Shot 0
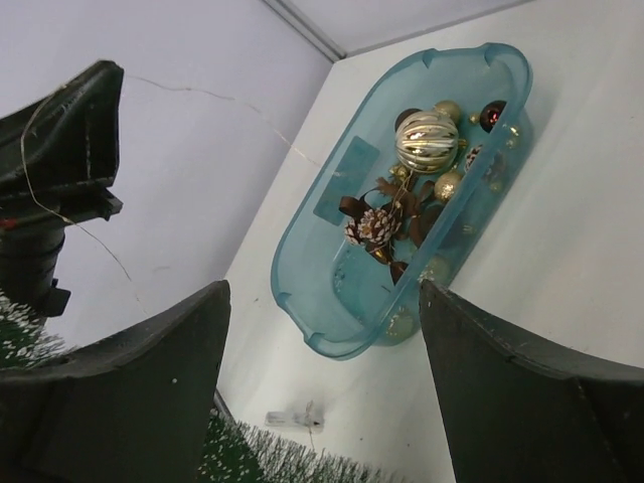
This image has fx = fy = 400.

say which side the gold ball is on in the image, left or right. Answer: right
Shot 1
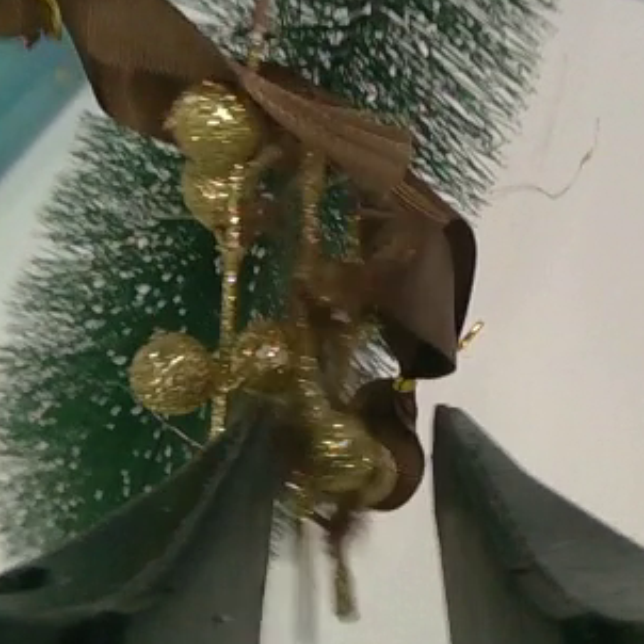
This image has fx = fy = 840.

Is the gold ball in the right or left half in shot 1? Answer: left
